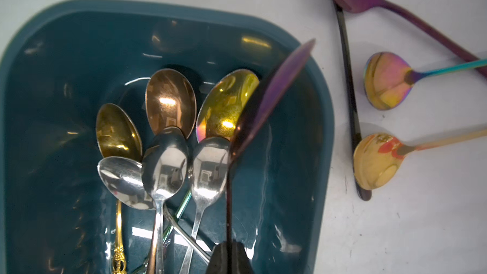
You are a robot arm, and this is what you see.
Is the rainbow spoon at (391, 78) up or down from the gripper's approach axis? The gripper should go up.
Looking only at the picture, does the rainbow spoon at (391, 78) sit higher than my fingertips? Yes.
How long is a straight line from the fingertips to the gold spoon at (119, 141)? Around 10.4 centimeters to the gold spoon at (119, 141).
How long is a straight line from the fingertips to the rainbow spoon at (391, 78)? Around 15.0 centimeters to the rainbow spoon at (391, 78).
